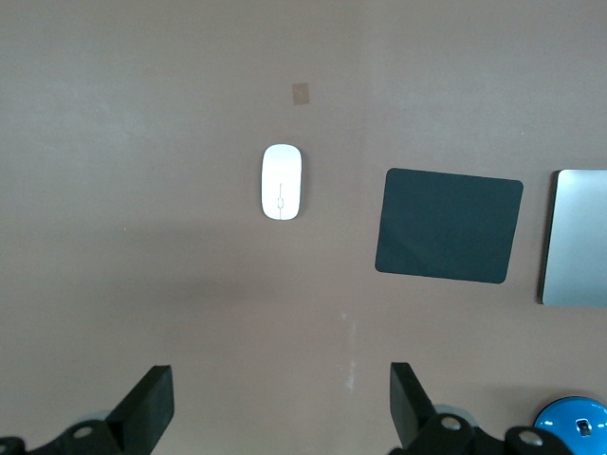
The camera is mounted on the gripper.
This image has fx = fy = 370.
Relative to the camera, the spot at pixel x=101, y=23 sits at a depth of 0.531 m.
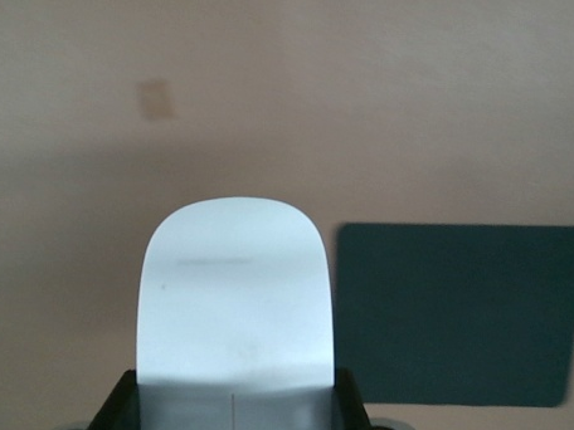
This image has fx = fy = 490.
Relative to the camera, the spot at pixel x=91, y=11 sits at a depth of 0.353 m.
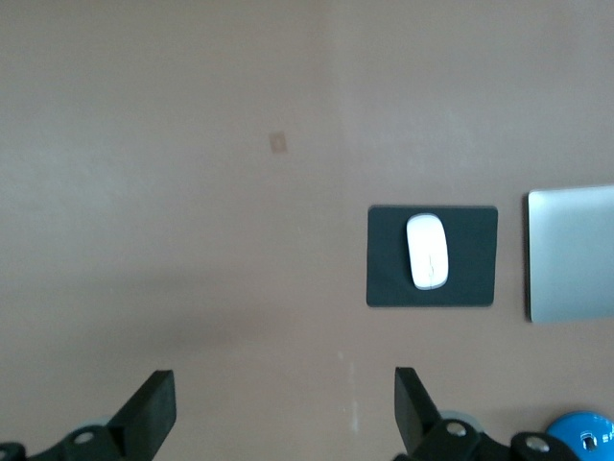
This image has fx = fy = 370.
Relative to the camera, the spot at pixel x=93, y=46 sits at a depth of 0.546 m.
